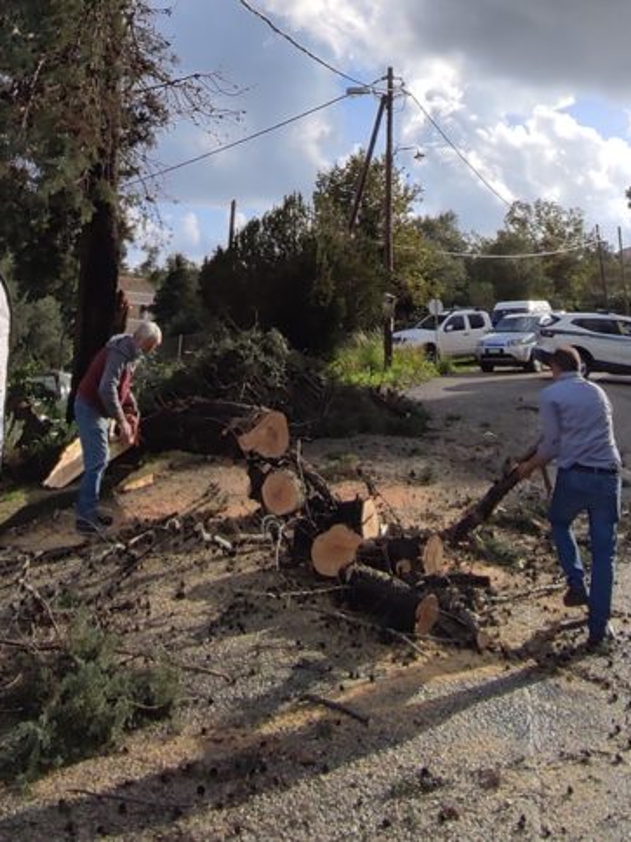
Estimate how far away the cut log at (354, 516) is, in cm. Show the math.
Edge pixels: (332, 518), (380, 518)
Real size ≈ 34.1 cm
Apparent size = 380 − 332 = 48 px
Focal length ≈ 900 px
Distance = focal length × real size ÷ apparent size = 900 × 34.1 ÷ 48 = 639.4 cm
